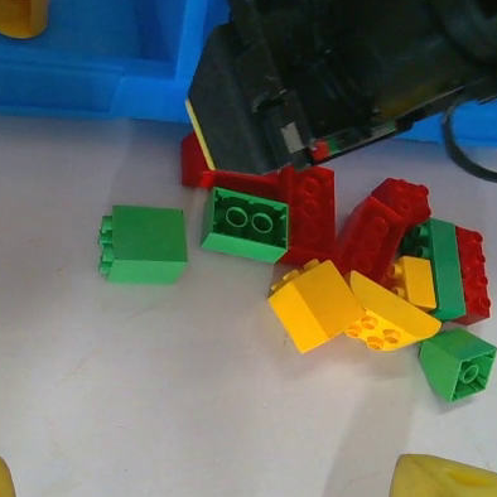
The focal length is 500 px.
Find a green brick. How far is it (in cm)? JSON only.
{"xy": [245, 225], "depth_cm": 29.2}
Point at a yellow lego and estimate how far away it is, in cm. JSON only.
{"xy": [314, 304], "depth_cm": 26.9}
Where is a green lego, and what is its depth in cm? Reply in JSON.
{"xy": [144, 244], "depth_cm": 25.4}
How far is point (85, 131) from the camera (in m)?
0.30
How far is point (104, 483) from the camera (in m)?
0.24
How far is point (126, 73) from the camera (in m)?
0.26
